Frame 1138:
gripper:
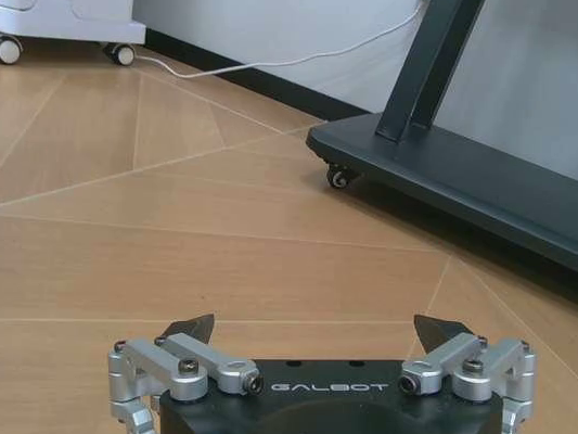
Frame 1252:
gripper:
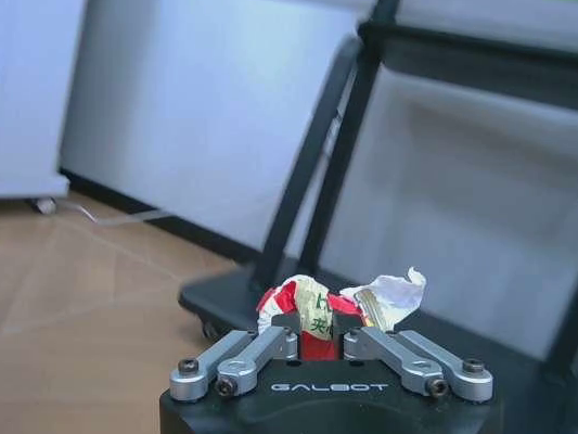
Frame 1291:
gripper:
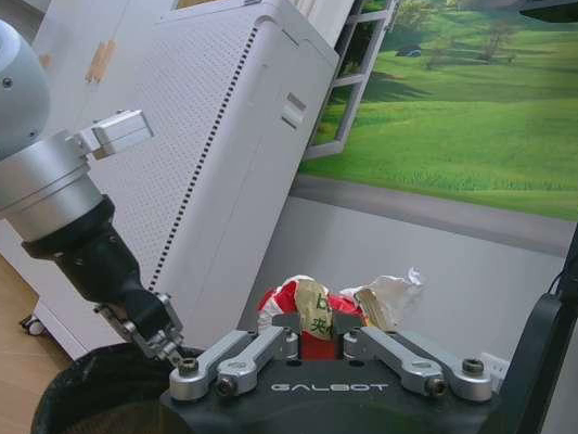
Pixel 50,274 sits 134.8 centimetres from the camera.
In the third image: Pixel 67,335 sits 109.6 centimetres from the camera.
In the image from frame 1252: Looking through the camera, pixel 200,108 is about 119.6 centimetres away.
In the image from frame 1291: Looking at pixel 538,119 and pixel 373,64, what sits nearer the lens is pixel 538,119.
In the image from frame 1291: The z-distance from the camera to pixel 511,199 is 102.5 centimetres.
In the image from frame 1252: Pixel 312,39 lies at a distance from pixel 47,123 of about 67.1 centimetres.
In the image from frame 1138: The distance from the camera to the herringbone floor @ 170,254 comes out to 41.6 centimetres.
